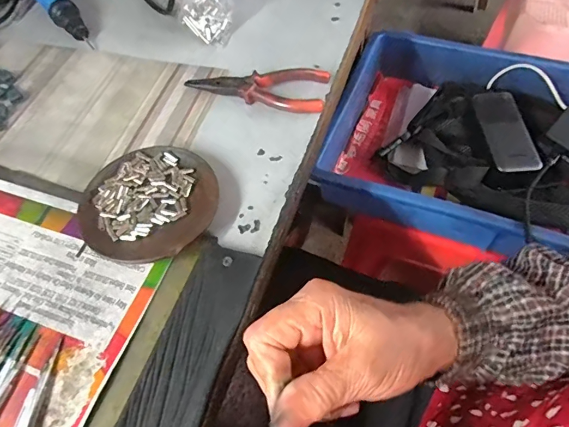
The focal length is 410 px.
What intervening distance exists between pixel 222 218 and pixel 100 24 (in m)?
0.345

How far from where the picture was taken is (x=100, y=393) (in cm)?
27.7

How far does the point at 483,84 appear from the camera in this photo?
1.992 ft

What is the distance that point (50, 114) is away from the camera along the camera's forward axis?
43.1 cm

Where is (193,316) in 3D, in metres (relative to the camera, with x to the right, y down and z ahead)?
(-0.065, 0.074, 0.294)

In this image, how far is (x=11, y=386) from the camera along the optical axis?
0.284m

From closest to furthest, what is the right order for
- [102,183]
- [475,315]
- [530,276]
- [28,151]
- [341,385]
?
[341,385] < [475,315] < [530,276] < [102,183] < [28,151]

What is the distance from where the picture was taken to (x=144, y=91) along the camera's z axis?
1.447 ft

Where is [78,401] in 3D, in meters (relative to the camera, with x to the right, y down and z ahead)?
(-0.138, 0.125, 0.274)

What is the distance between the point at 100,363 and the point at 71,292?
0.066 m

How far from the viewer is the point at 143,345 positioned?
29.3 centimetres

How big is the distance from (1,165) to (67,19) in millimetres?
217

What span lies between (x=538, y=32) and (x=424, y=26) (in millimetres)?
1033

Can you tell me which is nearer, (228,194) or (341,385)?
(341,385)

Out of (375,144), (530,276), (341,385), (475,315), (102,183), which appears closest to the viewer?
(341,385)

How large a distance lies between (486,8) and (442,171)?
1427mm

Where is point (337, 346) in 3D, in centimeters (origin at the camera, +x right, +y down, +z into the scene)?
(2.8, 7.0, 21.6)

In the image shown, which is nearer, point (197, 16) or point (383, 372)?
point (383, 372)

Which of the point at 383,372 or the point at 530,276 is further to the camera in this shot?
the point at 530,276

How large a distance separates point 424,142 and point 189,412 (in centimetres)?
44.2

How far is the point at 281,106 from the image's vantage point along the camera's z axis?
406mm

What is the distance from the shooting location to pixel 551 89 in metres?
0.563

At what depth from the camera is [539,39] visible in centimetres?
77.2
